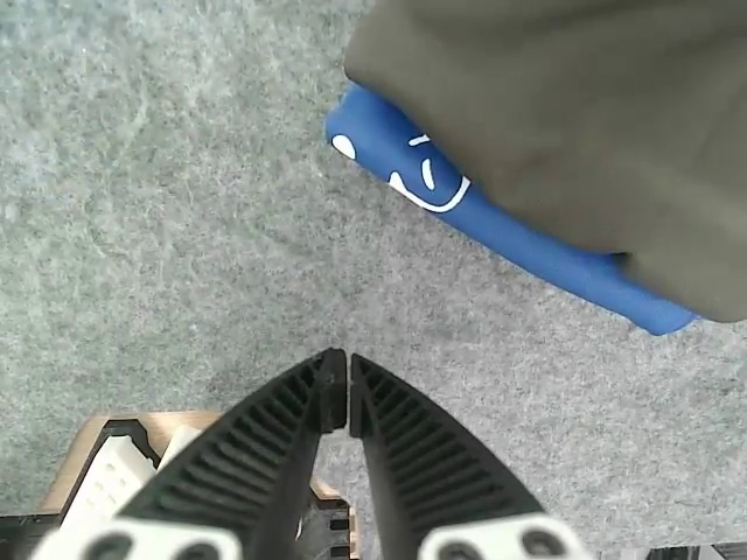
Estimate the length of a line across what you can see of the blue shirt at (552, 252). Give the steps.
Actual span ≈ 14.4 cm
Edges: (335, 108), (671, 331)
Span in pixels = √((671 - 335)² + (331 - 108)²) = 403 px
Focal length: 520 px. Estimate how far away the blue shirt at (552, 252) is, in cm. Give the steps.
Distance = focal length · actual span / span in pixels = 520 · 14.4 / 403 = 18.6 cm
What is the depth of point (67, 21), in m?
0.197
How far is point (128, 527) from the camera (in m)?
0.071
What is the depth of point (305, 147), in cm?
21.8
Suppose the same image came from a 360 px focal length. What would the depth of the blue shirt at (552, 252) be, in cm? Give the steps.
Distance = focal length · actual span / span in pixels = 360 · 14.4 / 403 = 12.9 cm
